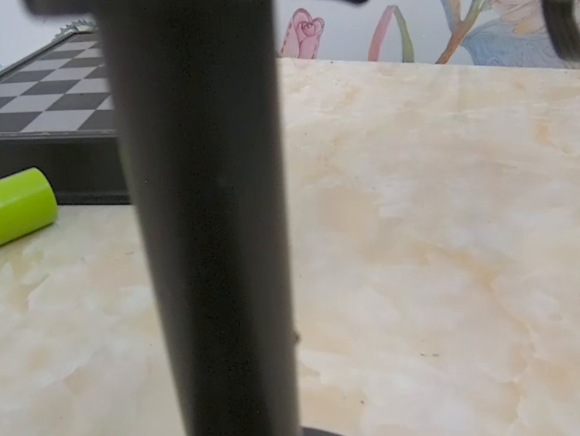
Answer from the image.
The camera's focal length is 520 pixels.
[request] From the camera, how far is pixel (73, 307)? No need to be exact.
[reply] It's roughly 9 inches from the lens.
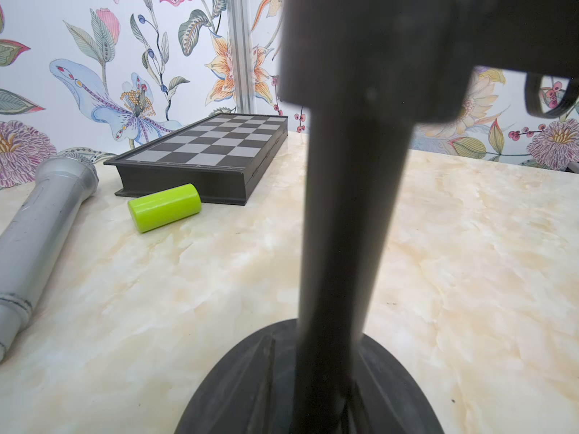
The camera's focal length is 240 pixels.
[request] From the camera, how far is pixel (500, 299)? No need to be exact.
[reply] It's roughly 7 inches from the lens.
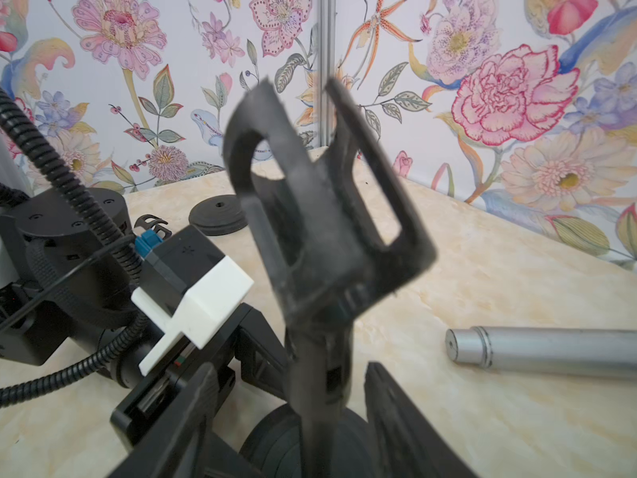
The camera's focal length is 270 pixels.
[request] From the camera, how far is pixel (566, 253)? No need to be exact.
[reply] It's roughly 15 inches from the lens.
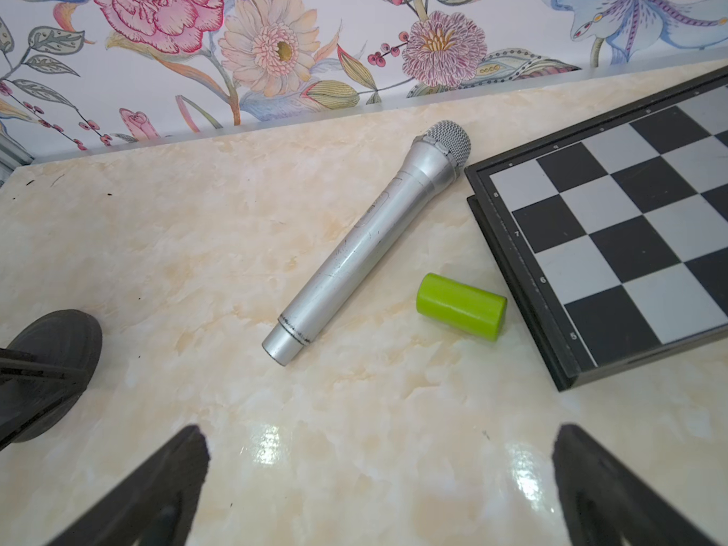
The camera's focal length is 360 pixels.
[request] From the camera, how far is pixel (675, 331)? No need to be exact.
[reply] It's roughly 8 inches from the lens.
